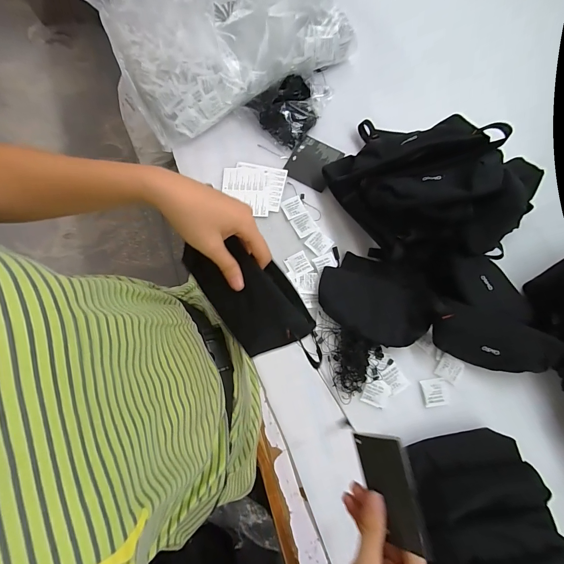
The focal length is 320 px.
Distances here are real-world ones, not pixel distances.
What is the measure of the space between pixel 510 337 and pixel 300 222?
37.9 centimetres

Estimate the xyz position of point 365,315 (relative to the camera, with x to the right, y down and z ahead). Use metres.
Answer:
(0.134, 0.053, 0.512)

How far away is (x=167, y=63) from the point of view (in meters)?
0.578

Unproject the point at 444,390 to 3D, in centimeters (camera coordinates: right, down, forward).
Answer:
(26.4, 17.6, 51.6)

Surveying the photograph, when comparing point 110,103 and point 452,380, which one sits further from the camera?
point 110,103

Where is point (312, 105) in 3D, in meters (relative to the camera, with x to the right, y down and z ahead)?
(0.061, -0.349, 0.626)

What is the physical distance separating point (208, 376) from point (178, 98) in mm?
515

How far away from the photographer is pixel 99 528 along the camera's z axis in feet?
0.586

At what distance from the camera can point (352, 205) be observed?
538 millimetres

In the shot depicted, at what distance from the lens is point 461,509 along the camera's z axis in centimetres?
41.8

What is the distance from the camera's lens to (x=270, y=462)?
19.43 inches

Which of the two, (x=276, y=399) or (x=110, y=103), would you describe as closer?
(x=276, y=399)

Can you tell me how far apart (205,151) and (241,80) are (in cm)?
14.4

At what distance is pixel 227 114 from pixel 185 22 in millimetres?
169

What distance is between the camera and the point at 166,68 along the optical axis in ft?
1.901

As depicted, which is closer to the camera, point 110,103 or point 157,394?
point 157,394

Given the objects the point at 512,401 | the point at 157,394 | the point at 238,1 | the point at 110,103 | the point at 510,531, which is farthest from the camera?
the point at 110,103

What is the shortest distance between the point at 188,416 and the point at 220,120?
54.6 centimetres

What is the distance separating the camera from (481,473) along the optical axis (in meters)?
0.443

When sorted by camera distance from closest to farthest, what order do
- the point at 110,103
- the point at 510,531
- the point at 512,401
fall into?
the point at 510,531, the point at 512,401, the point at 110,103

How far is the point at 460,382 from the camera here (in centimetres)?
51.8

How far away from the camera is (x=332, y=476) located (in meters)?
0.487

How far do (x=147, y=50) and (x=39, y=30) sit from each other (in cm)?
159.5
